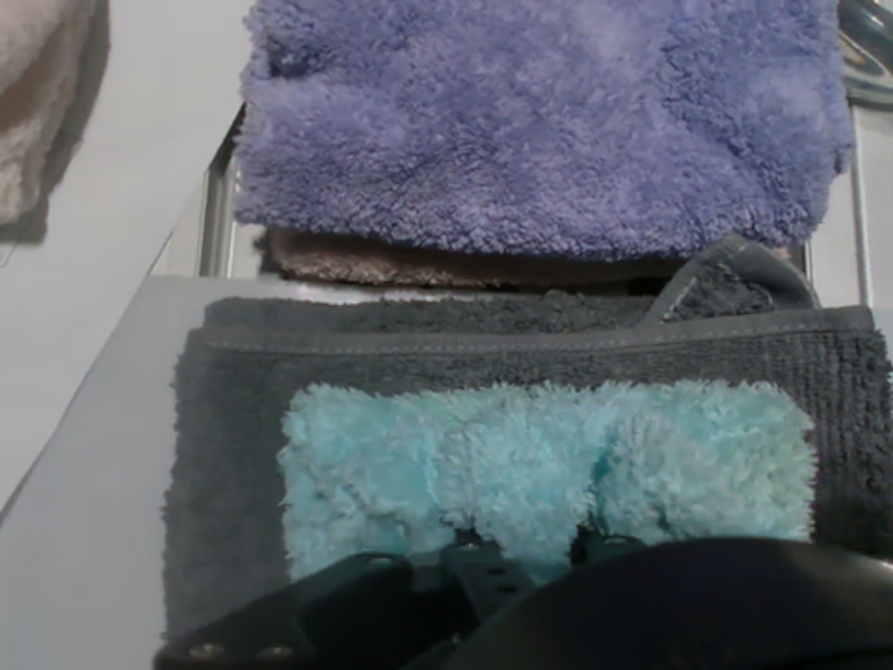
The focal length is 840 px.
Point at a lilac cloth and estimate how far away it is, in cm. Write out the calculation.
Location: (566, 129)
Opposite edges: (242, 130), (851, 130)
Span in pixels = 851 - 242 = 609 px
Real span ≈ 16.8 cm
Depth = focal length × real span / span in pixels = 840 × 16.8 / 609 = 23.2 cm
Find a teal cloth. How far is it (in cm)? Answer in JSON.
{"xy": [678, 462], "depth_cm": 15.1}
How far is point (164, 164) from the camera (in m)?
0.30
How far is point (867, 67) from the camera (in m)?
0.29
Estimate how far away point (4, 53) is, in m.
0.24
